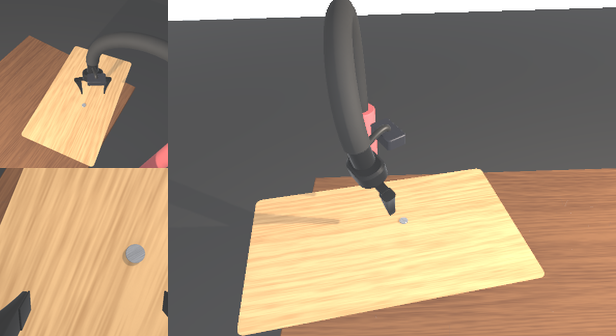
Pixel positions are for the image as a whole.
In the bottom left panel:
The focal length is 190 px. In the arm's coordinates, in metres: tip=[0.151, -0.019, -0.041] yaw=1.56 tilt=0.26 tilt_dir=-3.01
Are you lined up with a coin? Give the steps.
Coin: pixel (135, 253)
Where the gripper would land: (92, 287)
Error right in the image: about 0.040 m
Error up in the image: about 0.032 m
Image right, in the arm's axes = (cos(yaw), sin(yaw)) = (cos(1.56), sin(1.56)) = (0.011, 1.000)
Image up, in the arm's axes = (-sin(yaw), cos(yaw)) = (-1.000, 0.011)
Move = error right * image right + error up * image up = 0.040 * (0.011, 1.000) + 0.032 * (-1.000, 0.011) = (-0.032, 0.040) m
New position = tip + move = (0.151, -0.019) + (-0.032, 0.040) = (0.119, 0.021) m
Distance to move = sqrt((-0.032)^2 + 0.040^2) = 0.051 m
Lined up (within 0.02 m)? 0.051 >= 0.02, so no
